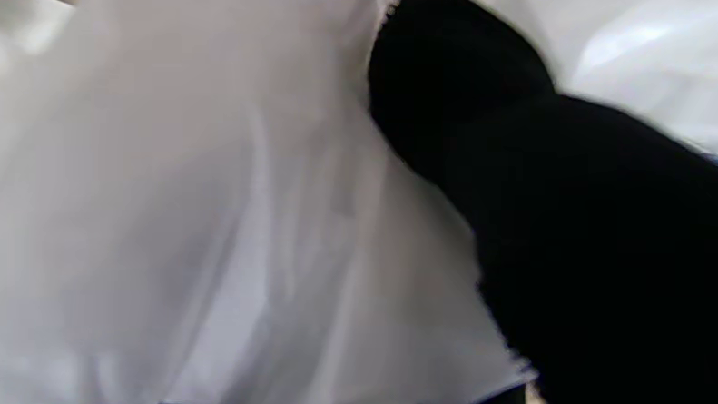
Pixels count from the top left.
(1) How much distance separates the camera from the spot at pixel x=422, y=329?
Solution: 9.0 centimetres
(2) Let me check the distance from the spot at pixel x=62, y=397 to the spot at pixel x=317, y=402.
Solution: 4.2 centimetres
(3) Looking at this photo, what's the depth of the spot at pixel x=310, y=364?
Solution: 8.4 centimetres
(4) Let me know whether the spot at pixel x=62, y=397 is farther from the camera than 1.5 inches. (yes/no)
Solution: Yes
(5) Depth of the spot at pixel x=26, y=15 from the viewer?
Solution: 36.7 centimetres
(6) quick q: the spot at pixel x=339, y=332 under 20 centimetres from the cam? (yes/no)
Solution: Yes
